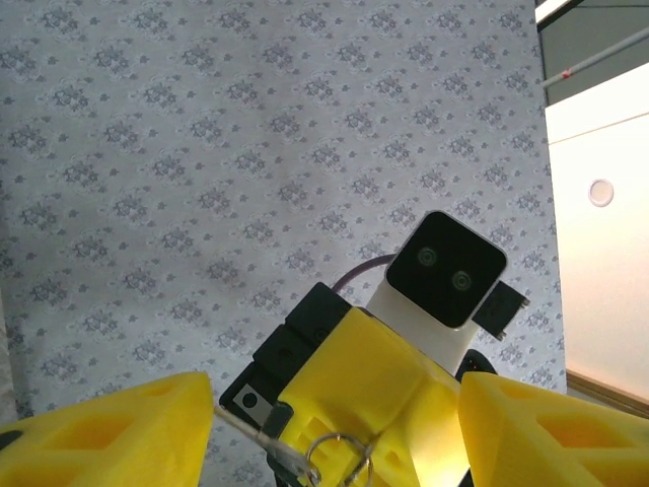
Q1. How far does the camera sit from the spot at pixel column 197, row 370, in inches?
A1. 25.7 in

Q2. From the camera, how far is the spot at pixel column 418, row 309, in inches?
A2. 7.0 in

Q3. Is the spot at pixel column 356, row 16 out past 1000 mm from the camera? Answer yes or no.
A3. no

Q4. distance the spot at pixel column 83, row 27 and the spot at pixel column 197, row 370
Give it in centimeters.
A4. 56.8 cm

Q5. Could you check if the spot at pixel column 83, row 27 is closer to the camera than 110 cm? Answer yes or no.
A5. yes

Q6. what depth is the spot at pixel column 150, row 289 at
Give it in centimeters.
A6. 63.6 cm

